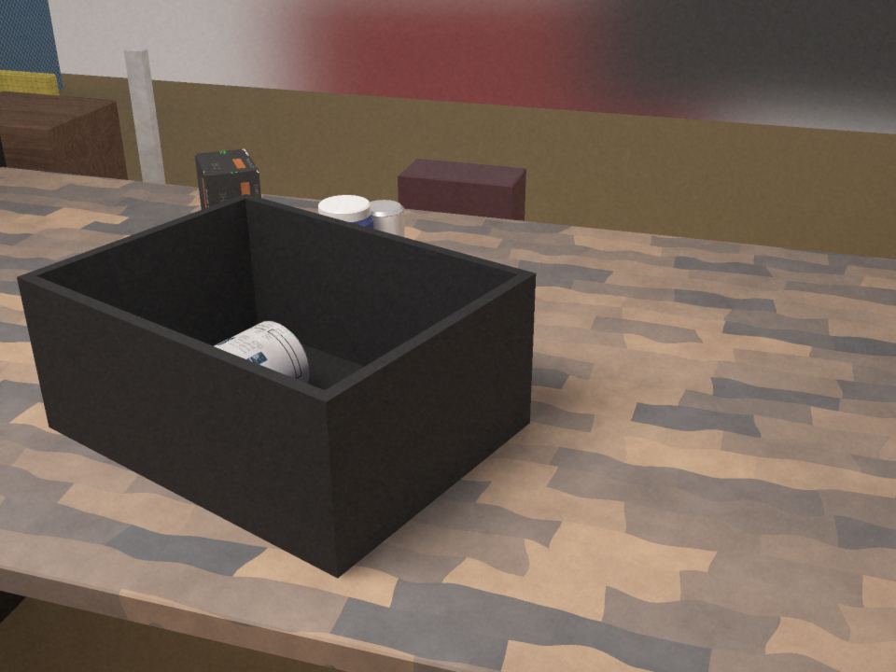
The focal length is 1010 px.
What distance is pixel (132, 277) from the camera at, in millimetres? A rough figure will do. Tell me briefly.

Depth: 1067 mm.

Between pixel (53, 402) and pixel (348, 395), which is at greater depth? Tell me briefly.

That would be pixel (53, 402).

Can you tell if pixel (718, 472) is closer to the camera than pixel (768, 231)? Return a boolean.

true

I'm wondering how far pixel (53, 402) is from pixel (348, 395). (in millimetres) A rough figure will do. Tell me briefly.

roughly 402 mm

